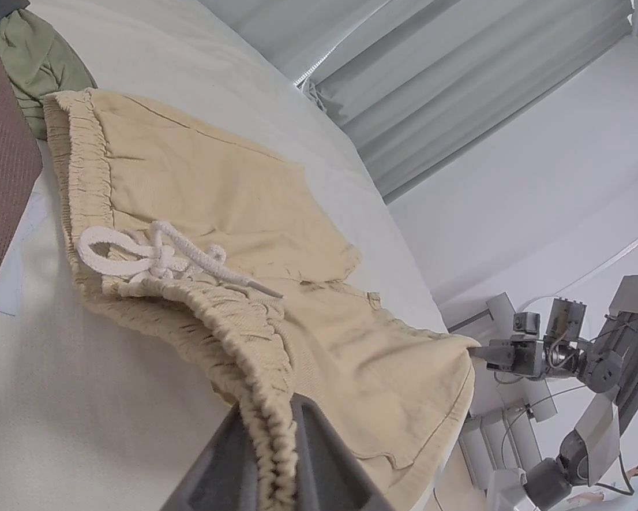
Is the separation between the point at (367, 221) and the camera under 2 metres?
Yes.
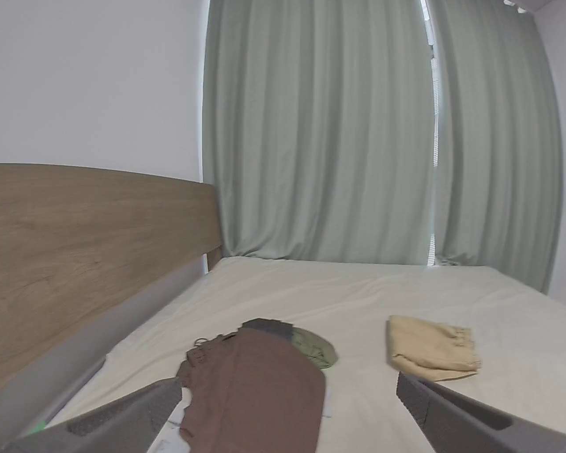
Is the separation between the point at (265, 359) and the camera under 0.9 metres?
Yes.
